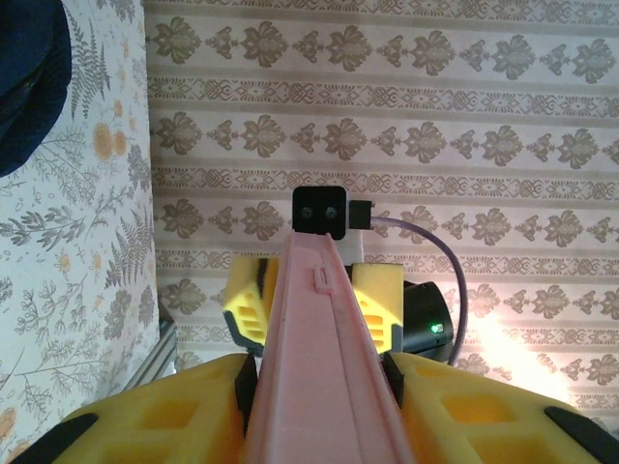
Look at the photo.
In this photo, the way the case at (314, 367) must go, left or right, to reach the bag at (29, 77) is left.
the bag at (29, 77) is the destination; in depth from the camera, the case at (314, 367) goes farther
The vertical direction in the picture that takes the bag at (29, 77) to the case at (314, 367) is down.
